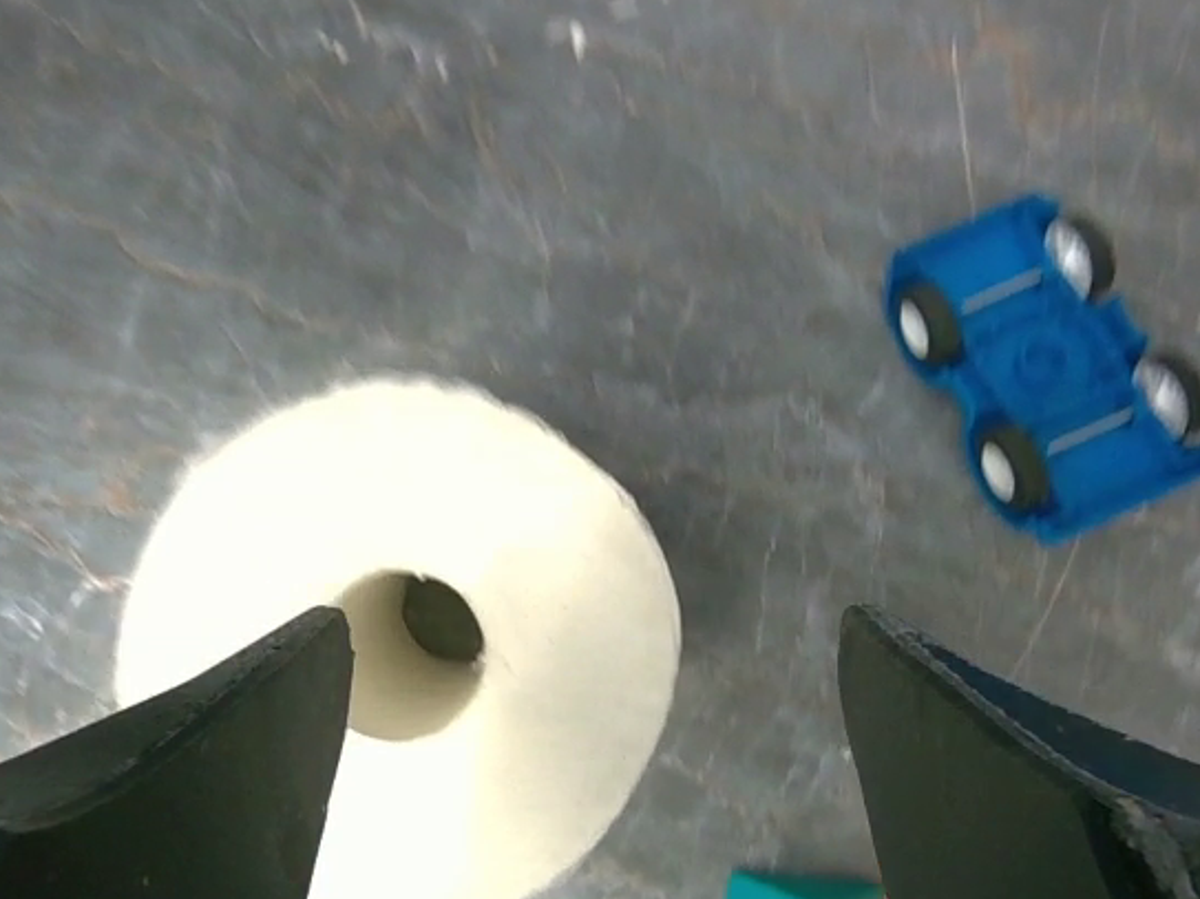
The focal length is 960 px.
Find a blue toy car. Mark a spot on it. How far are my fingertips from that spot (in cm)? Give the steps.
Where the fingertips would meet: at (595, 625), depth ~ 14.9 cm
Blue toy car: at (1086, 407), depth ~ 26.5 cm
Forward = object depth - fingertip depth = 26.5 - 14.9 = 11.6 cm
Right of the fingertips ~ 13.6 cm
Down from the fingertips ~ -4.7 cm
Total distance = sqrt(forward**2 + right**2 + down**2) = sqrt(11.6**2 + 13.6**2 + (-4.7)**2) = 18.5 cm
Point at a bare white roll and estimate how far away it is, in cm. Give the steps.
Position in the image: (396, 480)
Edges: (228, 443), (598, 838)
Size in pixels = sqrt((598 - 228)**2 + (838 - 443)**2) = 541 px
Physical size ~ 10.9 cm
Distance = focal length * physical size / size in pixels = 960 * 10.9 / 541 = 19.3 cm
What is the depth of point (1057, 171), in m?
0.296
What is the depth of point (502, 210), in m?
0.292
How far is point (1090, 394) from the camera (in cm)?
26.6
